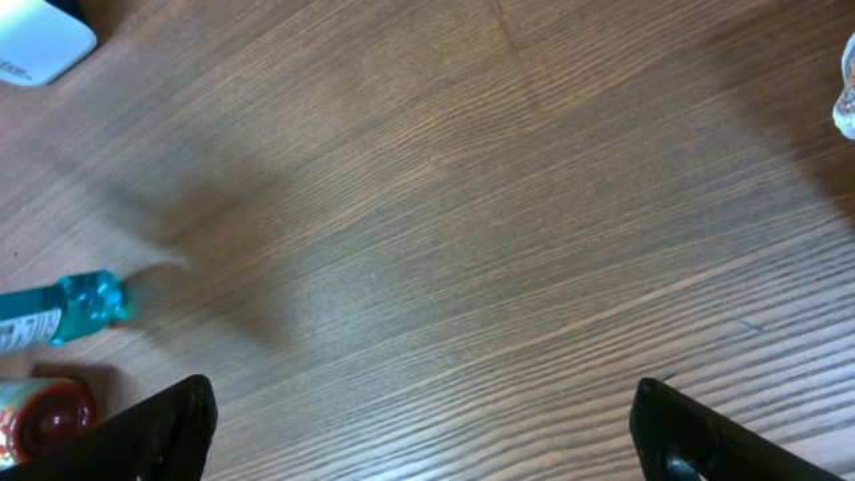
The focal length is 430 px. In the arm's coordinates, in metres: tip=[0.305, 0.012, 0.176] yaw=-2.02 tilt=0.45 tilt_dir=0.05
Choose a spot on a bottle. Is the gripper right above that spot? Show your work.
Bottle: pixel (51, 314)
Going straight down, the gripper lands at: (490, 284)
Error right in the picture ≈ -0.301 m
Error up in the picture ≈ -0.025 m
Picture right, in the arm's axes = (cos(yaw), sin(yaw)) = (cos(-2.02), sin(-2.02)) = (-0.434, -0.901)
Picture up, in the arm's axes = (-sin(yaw), cos(yaw)) = (0.901, -0.434)
Move = error right × picture right + error up × picture up = -0.301 × (-0.434, -0.901) + (-0.025) × (0.901, -0.434) = (0.108, 0.282) m
New position = tip + move = (0.305, 0.012) + (0.108, 0.282) = (0.413, 0.294) m
Length of the move = √(0.108² + 0.282²) = 0.302 m
Lined up (within 0.02 m)? 0.302 ≥ 0.02, so no
